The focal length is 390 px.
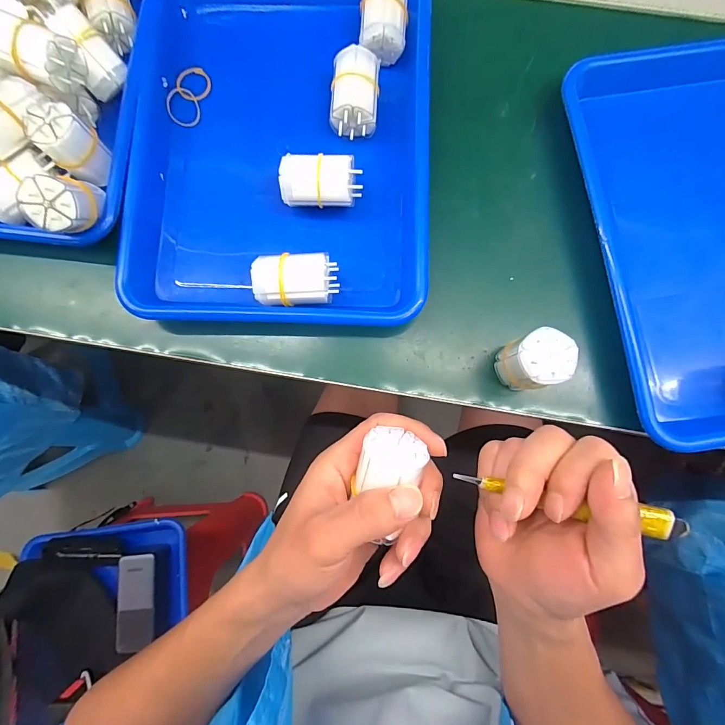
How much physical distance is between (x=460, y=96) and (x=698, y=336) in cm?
28.9

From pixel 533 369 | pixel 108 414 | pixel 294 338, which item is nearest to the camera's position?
pixel 533 369

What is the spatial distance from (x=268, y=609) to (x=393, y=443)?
12.2 centimetres

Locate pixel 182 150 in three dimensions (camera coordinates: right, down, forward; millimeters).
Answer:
(-163, -192, 354)

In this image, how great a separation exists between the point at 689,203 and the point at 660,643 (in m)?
0.689

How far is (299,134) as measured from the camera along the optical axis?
13.98 inches

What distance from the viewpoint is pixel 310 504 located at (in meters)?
0.230

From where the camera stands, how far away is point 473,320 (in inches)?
13.13

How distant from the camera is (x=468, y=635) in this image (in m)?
0.377

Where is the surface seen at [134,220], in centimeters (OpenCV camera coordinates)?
(-19.0, -11.9, 32.7)

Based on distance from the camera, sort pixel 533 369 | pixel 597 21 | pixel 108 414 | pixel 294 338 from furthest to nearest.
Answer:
pixel 108 414, pixel 597 21, pixel 294 338, pixel 533 369

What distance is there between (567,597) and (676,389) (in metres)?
0.211

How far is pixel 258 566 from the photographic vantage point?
239 mm

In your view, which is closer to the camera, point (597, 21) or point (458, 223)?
point (458, 223)

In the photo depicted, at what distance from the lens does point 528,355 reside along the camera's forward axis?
0.265m

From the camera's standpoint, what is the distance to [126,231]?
1.053ft

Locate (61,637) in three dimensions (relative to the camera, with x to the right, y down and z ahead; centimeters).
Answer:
(-47.6, 43.6, 62.0)

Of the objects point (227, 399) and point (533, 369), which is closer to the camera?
point (533, 369)

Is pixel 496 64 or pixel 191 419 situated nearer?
pixel 496 64

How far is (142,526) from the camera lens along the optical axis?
24.01 inches

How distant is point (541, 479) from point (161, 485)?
1.045m

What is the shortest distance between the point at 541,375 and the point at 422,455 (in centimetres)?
10.4

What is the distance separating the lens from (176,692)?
0.269m
